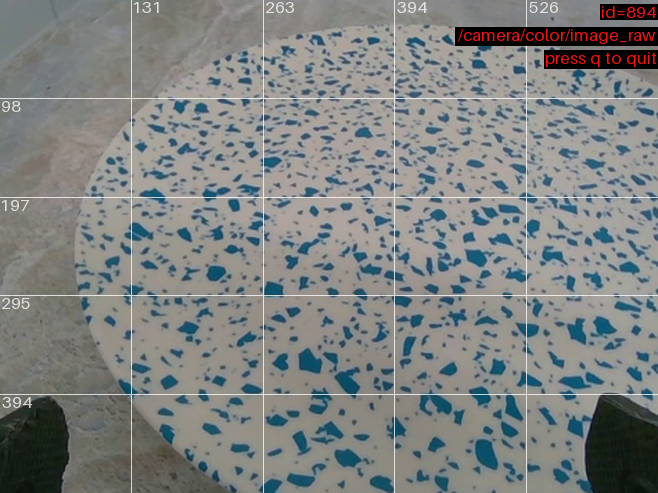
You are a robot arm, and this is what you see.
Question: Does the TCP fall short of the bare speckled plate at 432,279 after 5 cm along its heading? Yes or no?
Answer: yes

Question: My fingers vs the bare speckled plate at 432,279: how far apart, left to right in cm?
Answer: 4 cm to the right

